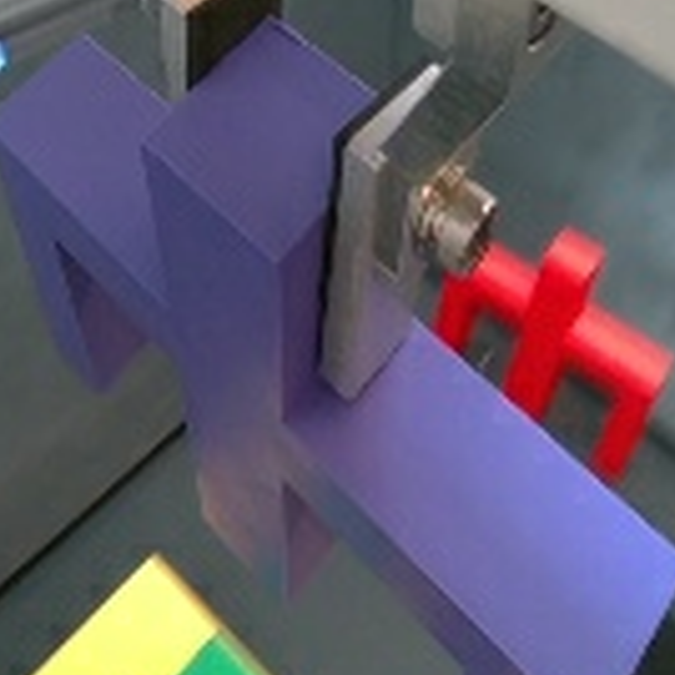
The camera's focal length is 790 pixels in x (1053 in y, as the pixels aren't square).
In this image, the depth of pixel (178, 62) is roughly one hundred thirty-seven millimetres.
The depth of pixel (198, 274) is one hundred thirty-seven millimetres.
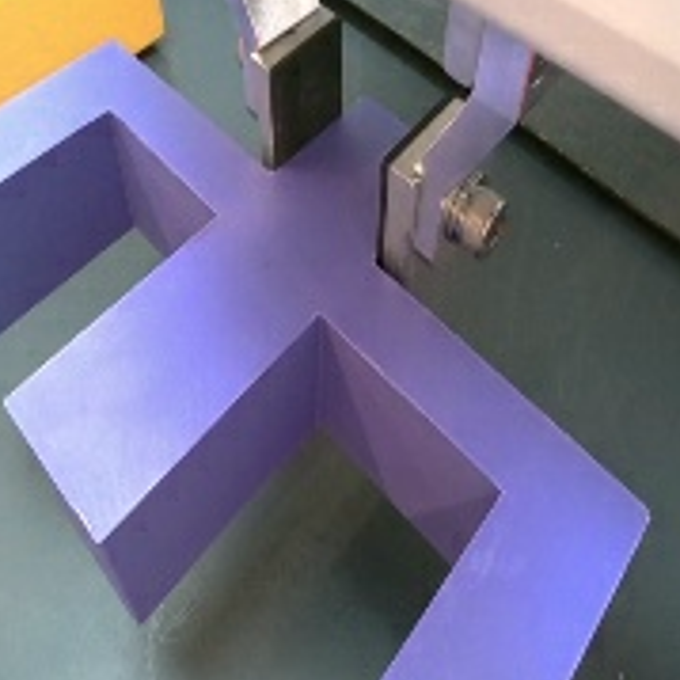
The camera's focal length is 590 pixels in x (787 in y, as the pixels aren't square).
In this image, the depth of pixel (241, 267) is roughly one hundred twenty-four millimetres.
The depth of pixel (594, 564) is ninety-six millimetres.
